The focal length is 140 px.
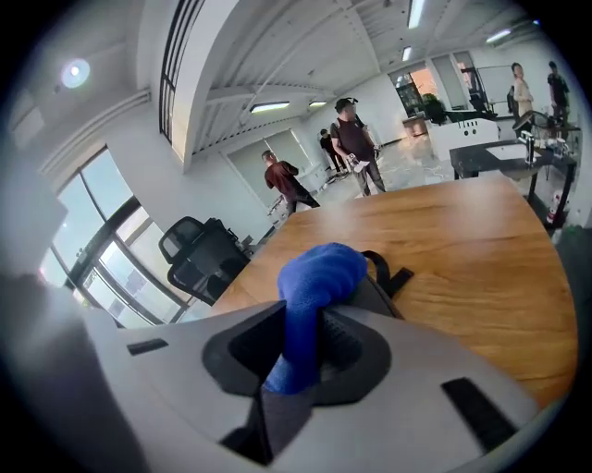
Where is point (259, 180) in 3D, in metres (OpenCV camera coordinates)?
(-1.139, -1.593, 4.067)

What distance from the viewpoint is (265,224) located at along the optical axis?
3989 mm

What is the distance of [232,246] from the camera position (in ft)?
3.30

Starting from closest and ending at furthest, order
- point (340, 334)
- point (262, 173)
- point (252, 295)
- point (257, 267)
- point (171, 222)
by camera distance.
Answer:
1. point (340, 334)
2. point (252, 295)
3. point (257, 267)
4. point (171, 222)
5. point (262, 173)

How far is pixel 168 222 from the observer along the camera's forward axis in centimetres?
248.9

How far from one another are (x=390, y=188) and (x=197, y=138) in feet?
13.37

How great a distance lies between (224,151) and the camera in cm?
336.4

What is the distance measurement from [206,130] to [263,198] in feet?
7.62

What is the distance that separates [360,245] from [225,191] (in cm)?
380.4

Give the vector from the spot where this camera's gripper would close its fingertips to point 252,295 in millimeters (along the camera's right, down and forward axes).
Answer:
(-153, 172, 358)

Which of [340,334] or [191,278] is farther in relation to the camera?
[191,278]

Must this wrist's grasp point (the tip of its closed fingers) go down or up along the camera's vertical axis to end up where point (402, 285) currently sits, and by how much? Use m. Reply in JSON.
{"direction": "down", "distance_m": 0.046}

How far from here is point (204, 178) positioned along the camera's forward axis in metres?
3.04

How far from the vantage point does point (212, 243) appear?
930mm

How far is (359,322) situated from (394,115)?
5729 mm

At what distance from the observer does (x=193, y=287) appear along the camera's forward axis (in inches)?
30.17

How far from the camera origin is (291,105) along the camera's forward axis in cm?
341.7

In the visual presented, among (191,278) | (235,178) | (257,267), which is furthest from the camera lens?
(235,178)

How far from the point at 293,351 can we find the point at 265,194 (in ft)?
14.38

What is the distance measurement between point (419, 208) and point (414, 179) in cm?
268.2

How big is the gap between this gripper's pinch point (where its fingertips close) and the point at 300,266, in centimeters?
2.8

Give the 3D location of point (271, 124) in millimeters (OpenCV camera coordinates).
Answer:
(-929, -4001, 4370)

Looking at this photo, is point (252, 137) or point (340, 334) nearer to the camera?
point (340, 334)

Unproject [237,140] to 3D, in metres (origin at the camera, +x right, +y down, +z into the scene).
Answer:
(-1.792, -2.771, 3.600)

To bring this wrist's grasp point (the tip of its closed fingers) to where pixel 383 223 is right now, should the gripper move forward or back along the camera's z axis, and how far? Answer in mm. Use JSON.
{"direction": "forward", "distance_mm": 262}

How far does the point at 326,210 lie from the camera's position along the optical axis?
64.6cm

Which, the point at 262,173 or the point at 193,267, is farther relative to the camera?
the point at 262,173
